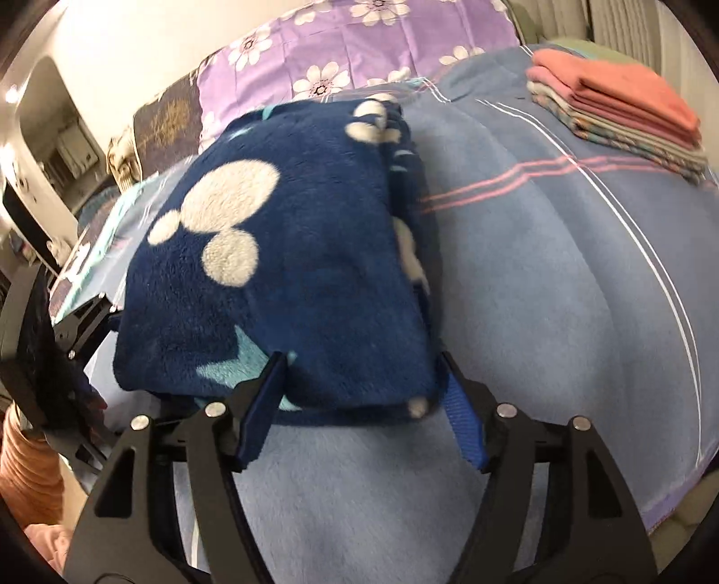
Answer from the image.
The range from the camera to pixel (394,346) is 0.108 meters.
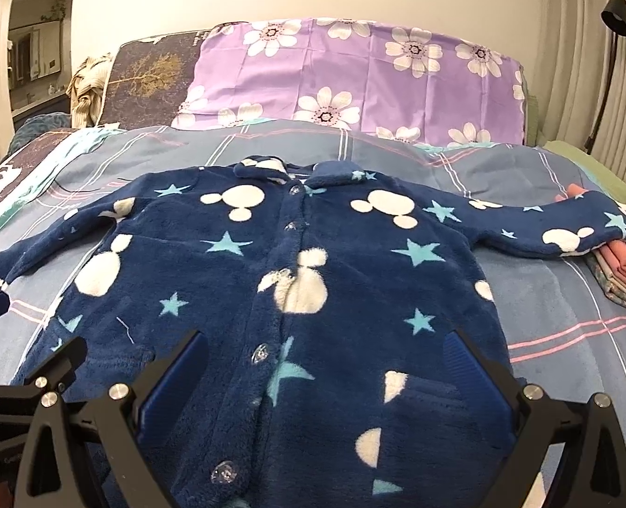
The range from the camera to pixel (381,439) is 0.139 meters.
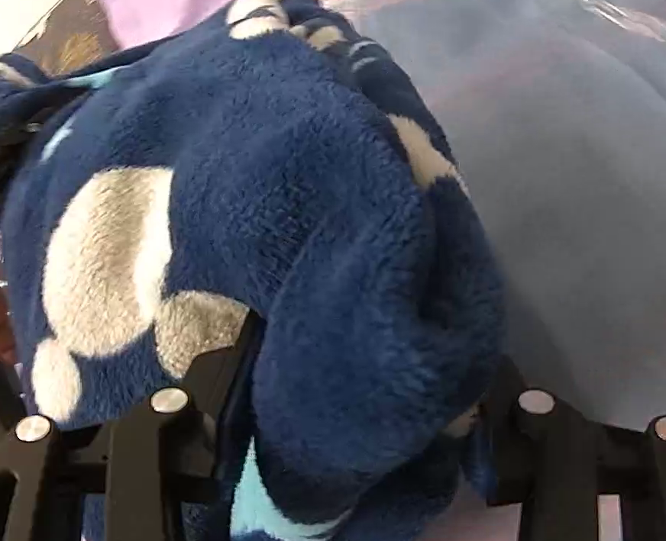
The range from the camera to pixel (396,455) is 0.078 meters.
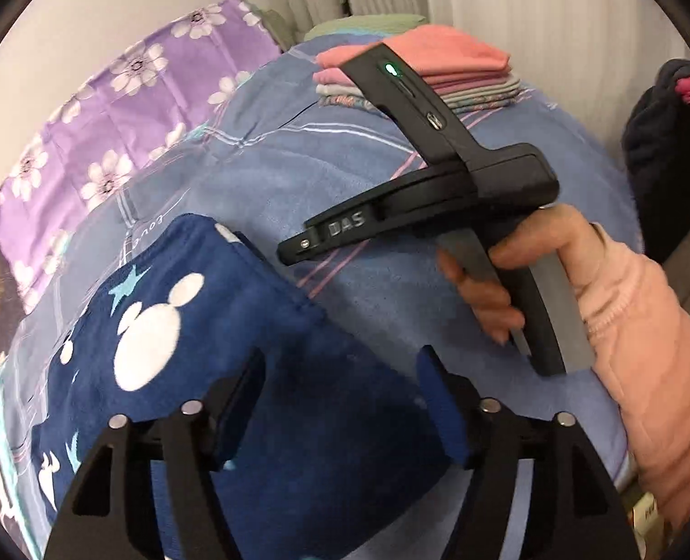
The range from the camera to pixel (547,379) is 0.138 meters.
